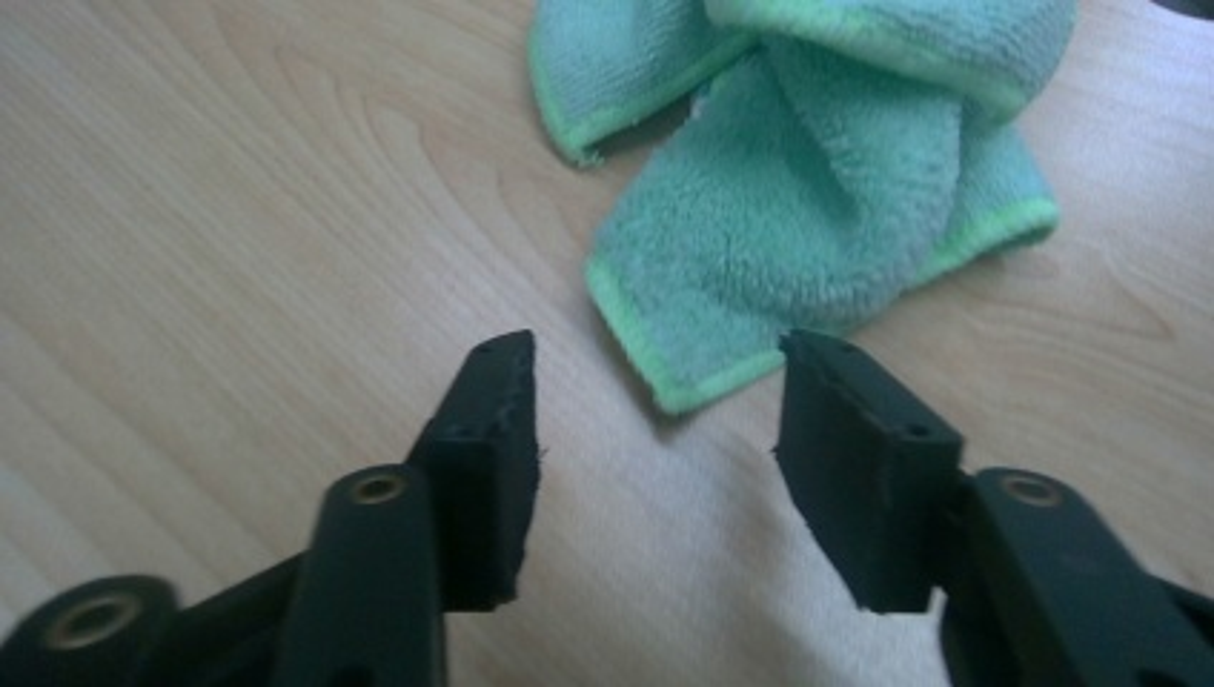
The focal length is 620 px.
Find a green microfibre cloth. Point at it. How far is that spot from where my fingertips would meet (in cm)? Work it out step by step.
Where the fingertips would meet: at (655, 379), depth ~ 11.2 cm
Green microfibre cloth: at (846, 178), depth ~ 12.5 cm
Forward = object depth - fingertip depth = 12.5 - 11.2 = 1.3 cm
Right of the fingertips ~ 4.0 cm
Down from the fingertips ~ -4.0 cm
Distance = sqrt(forward**2 + right**2 + down**2) = sqrt(1.3**2 + 4.0**2 + (-4.0)**2) = 5.8 cm
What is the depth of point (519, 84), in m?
0.18
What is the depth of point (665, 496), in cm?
12.8
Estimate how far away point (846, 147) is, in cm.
12.5
